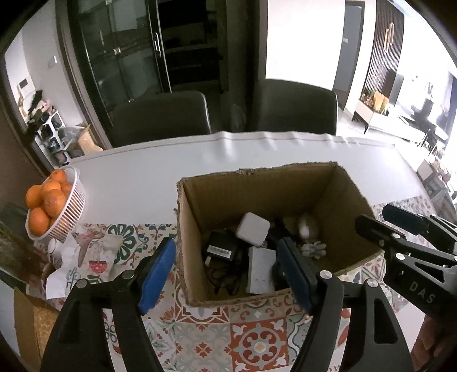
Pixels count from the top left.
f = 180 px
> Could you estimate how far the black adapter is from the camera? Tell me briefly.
About 27 cm from the camera.
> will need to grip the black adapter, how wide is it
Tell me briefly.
Looks like 5 cm.
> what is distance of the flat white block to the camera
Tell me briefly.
Its depth is about 25 cm.
